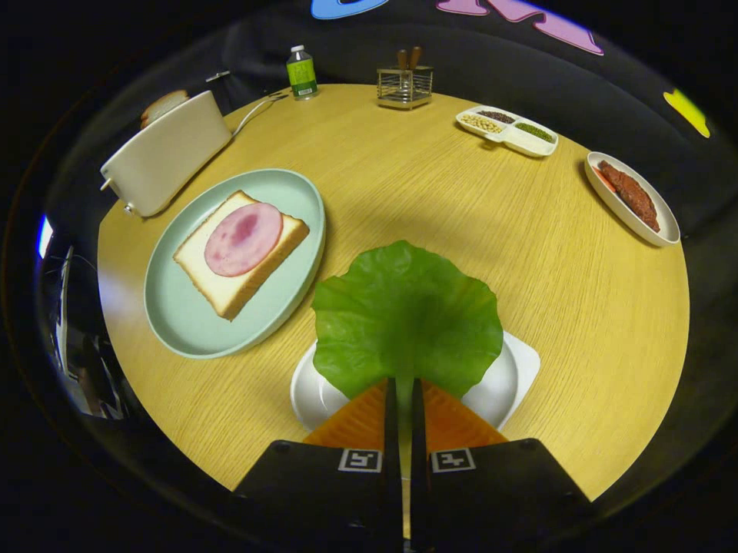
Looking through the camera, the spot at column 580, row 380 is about 0.129 metres away.
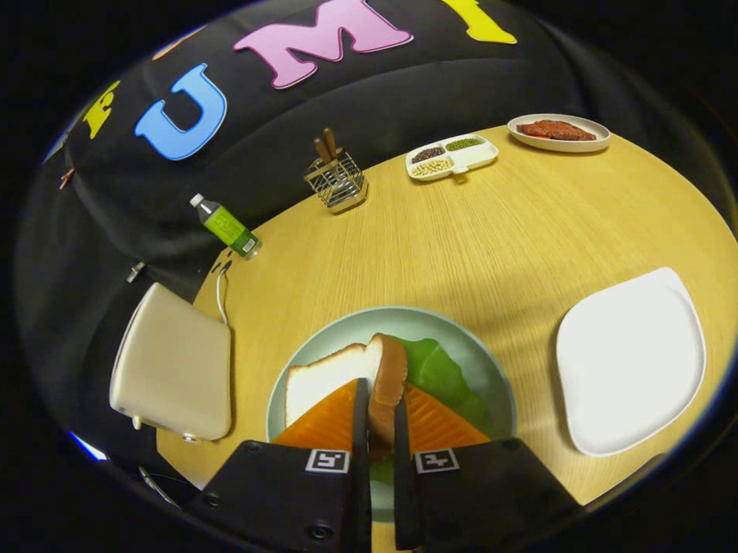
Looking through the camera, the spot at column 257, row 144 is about 0.523 metres away.
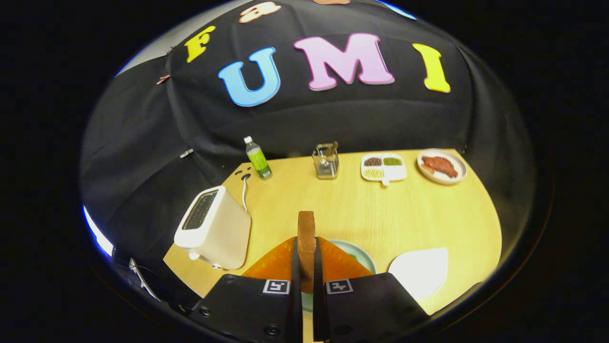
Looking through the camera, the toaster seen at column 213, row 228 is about 0.264 metres away.
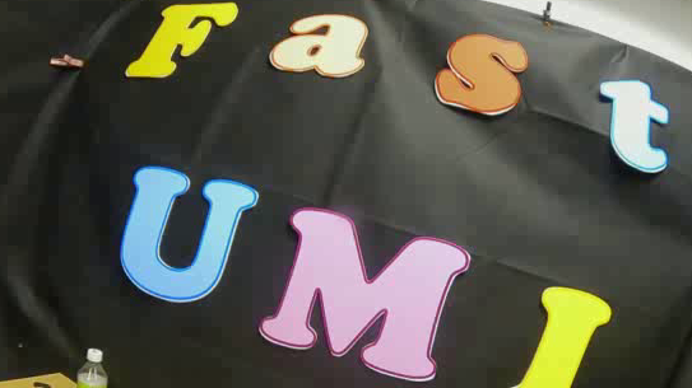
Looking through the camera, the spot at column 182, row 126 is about 0.974 metres away.
